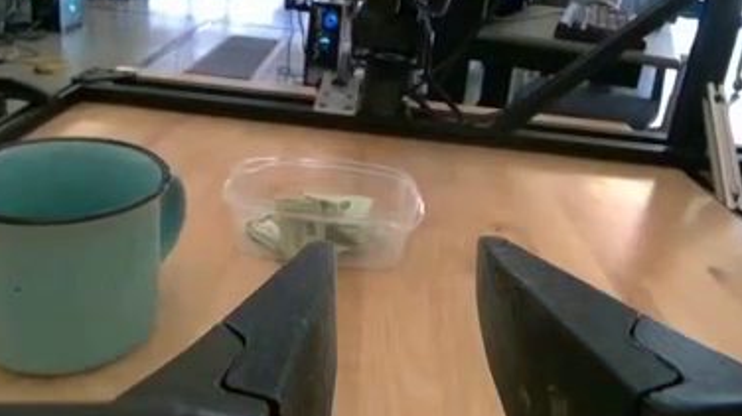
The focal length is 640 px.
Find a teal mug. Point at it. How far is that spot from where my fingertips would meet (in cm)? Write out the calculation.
Where the fingertips would meet: at (402, 258), depth ~ 11.0 cm
Teal mug: at (68, 190), depth ~ 38.6 cm
Forward = object depth - fingertip depth = 38.6 - 11.0 = 27.6 cm
Right of the fingertips ~ -17.7 cm
Down from the fingertips ~ 0.7 cm
Straight-line distance = sqrt(forward**2 + right**2 + down**2) = sqrt(27.6**2 + (-17.7)**2 + 0.7**2) = 32.8 cm
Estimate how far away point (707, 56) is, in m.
0.71
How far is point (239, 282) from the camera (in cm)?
43.3
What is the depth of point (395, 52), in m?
0.74
